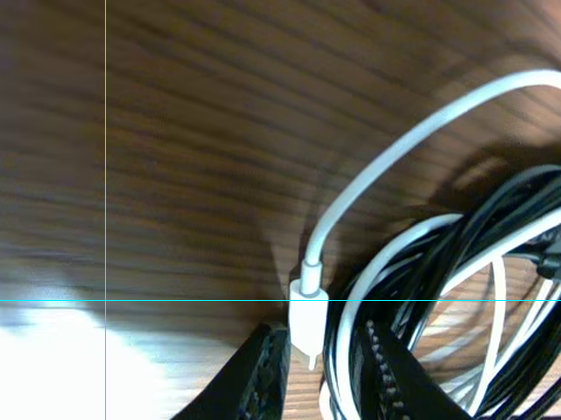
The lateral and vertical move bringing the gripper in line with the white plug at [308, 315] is 0cm to the left and 1cm up.
